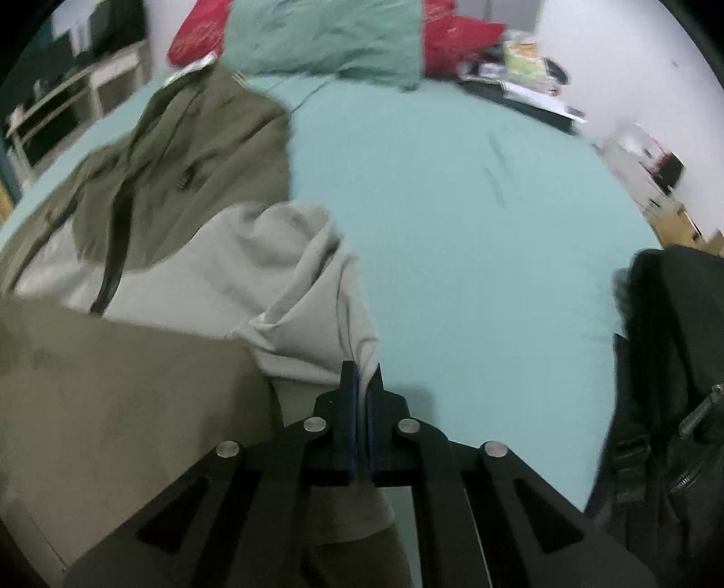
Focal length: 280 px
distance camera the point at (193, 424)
10 cm
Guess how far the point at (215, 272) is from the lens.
14 cm
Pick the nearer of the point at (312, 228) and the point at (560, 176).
the point at (312, 228)
